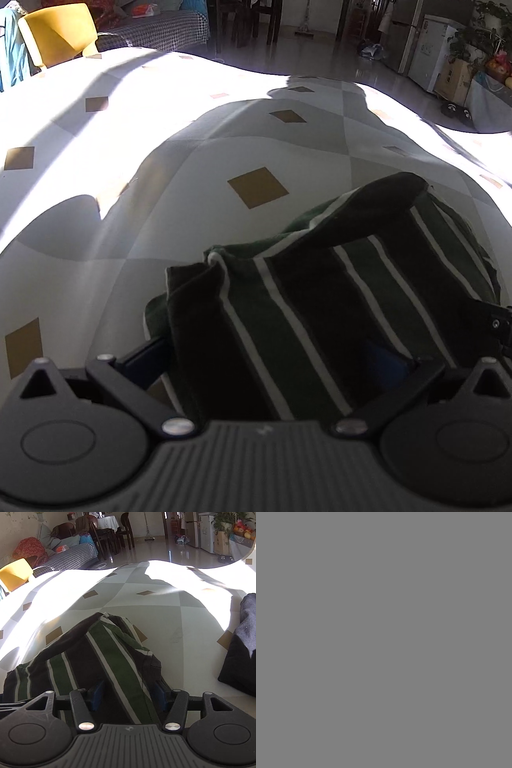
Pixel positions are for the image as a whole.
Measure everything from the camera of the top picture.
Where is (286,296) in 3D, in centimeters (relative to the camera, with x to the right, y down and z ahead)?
(1.6, 2.2, 15.5)

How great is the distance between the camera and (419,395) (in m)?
0.069

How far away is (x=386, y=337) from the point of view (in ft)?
0.463

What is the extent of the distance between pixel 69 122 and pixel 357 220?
43.7 centimetres

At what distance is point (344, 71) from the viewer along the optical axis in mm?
2072

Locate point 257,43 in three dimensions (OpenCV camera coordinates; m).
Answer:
(-0.003, -2.047, 2.281)

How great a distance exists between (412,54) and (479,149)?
2.323 meters

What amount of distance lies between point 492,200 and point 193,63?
71.1cm

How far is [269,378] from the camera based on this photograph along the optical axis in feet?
0.417

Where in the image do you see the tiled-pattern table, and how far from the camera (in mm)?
(139, 196), 264 mm

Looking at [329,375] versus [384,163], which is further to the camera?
[384,163]

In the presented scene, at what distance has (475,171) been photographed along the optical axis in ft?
1.177

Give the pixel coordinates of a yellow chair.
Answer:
(57, 31)

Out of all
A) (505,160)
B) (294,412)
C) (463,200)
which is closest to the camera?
(294,412)

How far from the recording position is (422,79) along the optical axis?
1890 millimetres

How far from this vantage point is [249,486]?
0.041 m

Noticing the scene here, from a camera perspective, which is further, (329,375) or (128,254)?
(128,254)

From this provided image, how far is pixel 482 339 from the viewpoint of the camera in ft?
0.435

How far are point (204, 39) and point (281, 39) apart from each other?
1741mm
